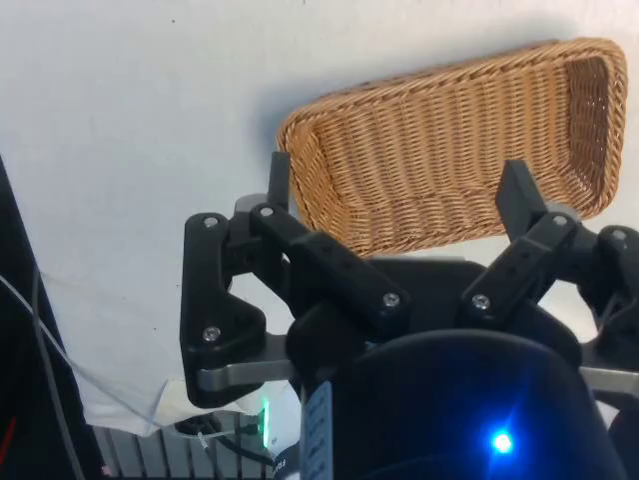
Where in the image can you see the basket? <450, 140>
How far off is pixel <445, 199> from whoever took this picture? Close to 631 mm.
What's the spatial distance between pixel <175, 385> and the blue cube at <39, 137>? I can't spot any blue cube.
